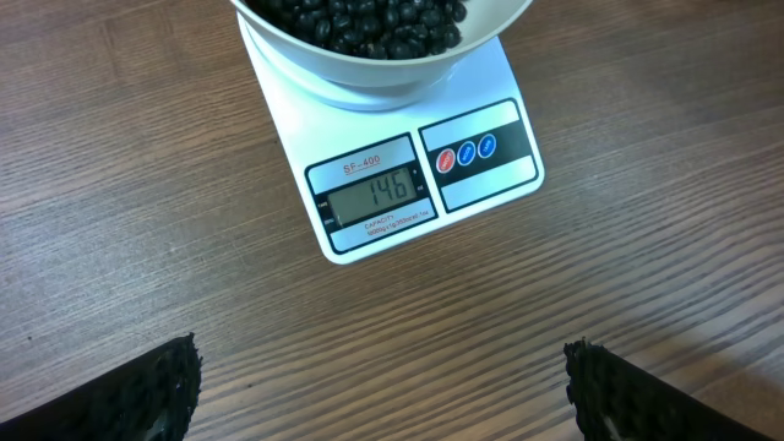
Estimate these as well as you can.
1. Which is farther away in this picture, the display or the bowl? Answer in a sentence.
Between the bowl and the display, the one that lies farther from the camera is the display.
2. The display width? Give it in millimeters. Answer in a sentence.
Side to side, the width of the display is about 20mm.
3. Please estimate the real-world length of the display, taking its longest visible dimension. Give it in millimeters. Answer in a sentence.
At its longest, the display measures roughly 50mm.
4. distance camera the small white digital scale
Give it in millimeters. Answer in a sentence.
The z-distance from the camera to the small white digital scale is 242mm.
